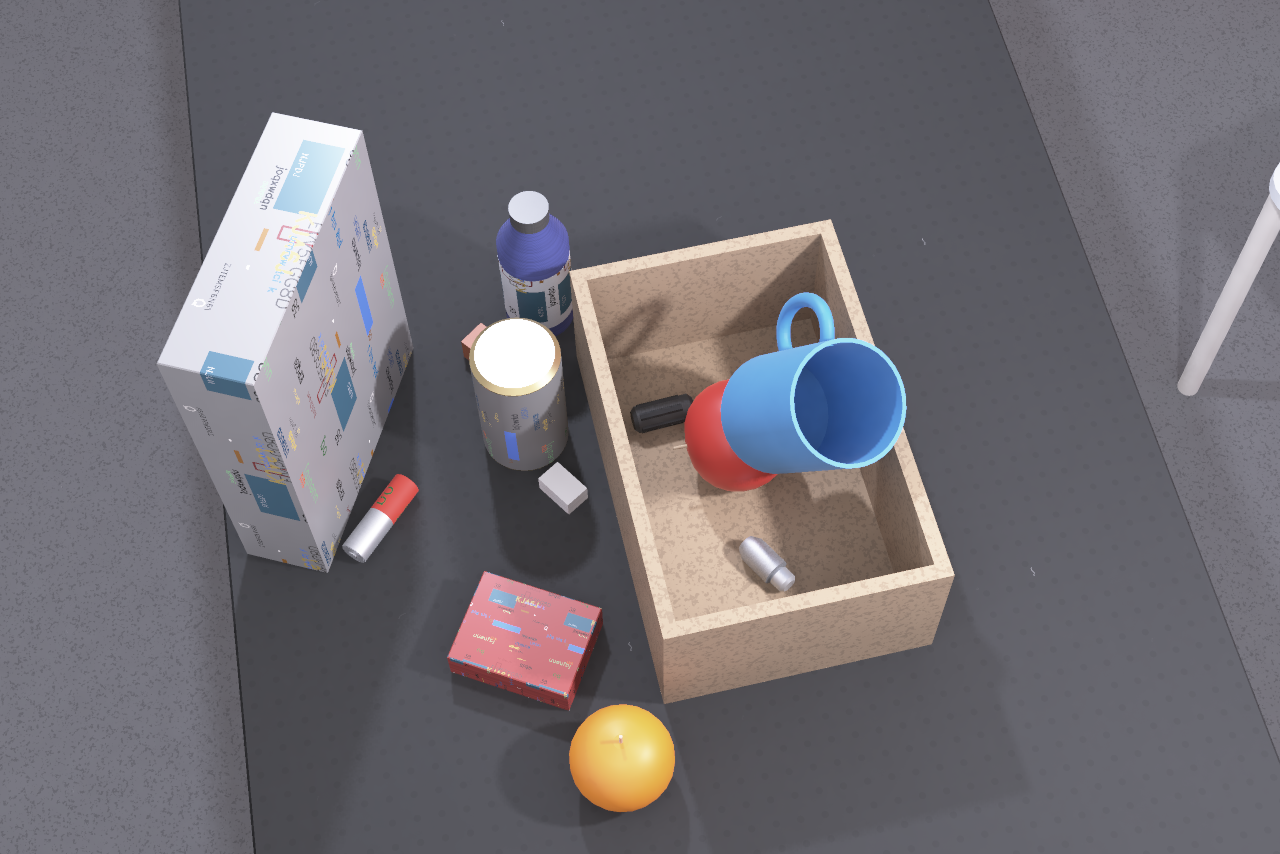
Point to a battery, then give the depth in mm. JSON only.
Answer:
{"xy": [380, 518], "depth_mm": 1338}

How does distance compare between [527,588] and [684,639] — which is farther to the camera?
[527,588]

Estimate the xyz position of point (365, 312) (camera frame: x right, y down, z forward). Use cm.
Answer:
(-19.7, -8.2, 128.9)

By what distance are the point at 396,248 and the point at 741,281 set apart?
30.3cm

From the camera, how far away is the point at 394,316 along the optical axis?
1.36 metres

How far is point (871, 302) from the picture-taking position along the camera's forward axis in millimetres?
1450

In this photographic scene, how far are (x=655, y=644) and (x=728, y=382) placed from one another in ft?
0.64

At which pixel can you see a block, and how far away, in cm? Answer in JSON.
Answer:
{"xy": [563, 488], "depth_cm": 135.3}

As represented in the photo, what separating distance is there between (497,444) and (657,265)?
0.18 meters

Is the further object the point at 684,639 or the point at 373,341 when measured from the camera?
the point at 373,341

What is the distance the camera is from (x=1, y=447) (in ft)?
7.90

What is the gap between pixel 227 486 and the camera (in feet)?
4.09

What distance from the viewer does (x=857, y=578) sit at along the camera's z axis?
1.33 meters

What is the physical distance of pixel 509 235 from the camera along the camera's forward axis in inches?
52.94

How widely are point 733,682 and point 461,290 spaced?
405mm

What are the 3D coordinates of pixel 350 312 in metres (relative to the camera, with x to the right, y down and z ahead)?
(-0.202, -0.080, 1.255)

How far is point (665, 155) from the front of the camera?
5.004 feet

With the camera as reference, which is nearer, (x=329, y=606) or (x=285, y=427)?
(x=285, y=427)

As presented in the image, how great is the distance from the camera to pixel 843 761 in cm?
126.2
